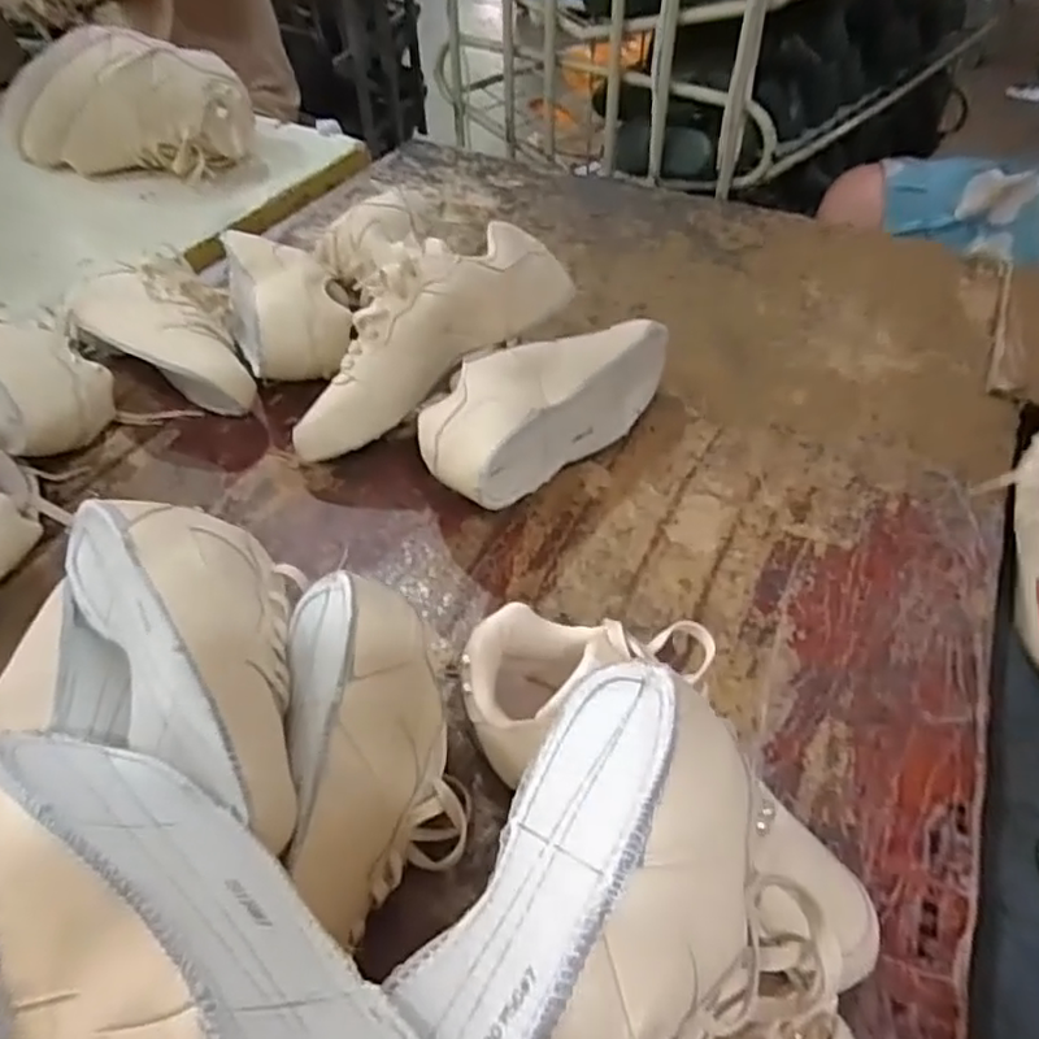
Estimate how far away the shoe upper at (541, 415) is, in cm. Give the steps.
Edge pixels: (427, 470), (663, 324)
Actual span ≈ 21.9 cm
Apparent span = √((663 - 427)² + (470 - 324)²) = 278 px
Focal length ≈ 780 px
Depth = focal length · actual span / apparent span = 780 · 21.9 / 278 = 61.4 cm
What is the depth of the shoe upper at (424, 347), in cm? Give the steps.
Edge pixels: (295, 451), (561, 262)
Actual span ≈ 25.2 cm
Apparent span = √((561 - 295)² + (451 - 262)²) = 326 px
Depth = focal length · actual span / apparent span = 780 · 25.2 / 326 = 60.3 cm
